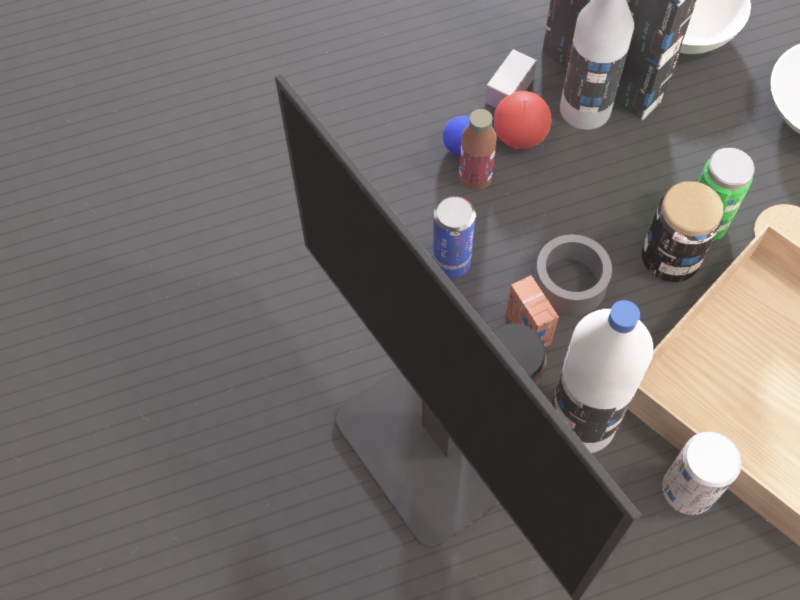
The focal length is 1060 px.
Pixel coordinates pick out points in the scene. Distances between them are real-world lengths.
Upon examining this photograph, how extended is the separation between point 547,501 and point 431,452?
33.9cm

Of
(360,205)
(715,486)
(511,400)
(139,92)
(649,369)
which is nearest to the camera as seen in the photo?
(511,400)

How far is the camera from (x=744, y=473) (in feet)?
4.13

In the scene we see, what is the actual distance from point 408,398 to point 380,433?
0.195 ft

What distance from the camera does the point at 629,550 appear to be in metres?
1.29

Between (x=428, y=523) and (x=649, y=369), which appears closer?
(x=428, y=523)

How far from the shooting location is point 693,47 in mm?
1566

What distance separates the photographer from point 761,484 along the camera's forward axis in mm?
1249

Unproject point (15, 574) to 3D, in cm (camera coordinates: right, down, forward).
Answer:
(-46.4, 33.1, 128.2)

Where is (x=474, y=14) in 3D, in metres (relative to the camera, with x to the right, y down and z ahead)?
(0.117, -0.449, 1.673)

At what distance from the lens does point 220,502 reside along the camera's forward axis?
4.329ft

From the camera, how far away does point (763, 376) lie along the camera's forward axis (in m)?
1.39

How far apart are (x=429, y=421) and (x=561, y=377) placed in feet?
0.58

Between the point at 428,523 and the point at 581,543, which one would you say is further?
the point at 428,523

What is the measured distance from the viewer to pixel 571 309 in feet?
4.64

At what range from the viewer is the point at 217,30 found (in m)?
1.66

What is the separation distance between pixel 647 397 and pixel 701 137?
46.2 centimetres

